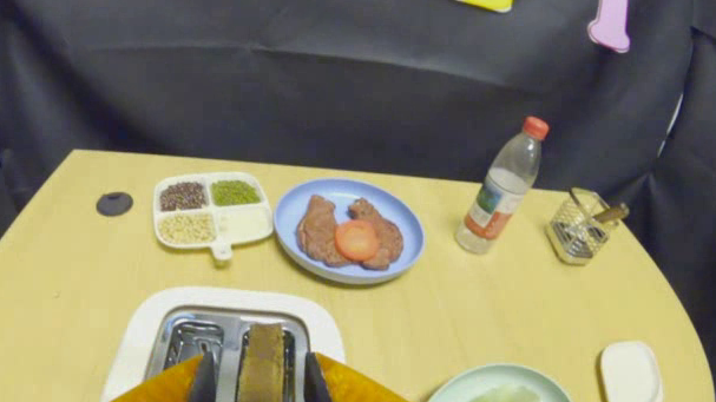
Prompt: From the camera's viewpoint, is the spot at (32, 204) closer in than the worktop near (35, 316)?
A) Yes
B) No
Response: B

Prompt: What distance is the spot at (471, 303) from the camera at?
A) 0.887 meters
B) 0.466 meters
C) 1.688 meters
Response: B

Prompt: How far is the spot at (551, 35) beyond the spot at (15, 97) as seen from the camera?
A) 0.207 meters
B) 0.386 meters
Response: A

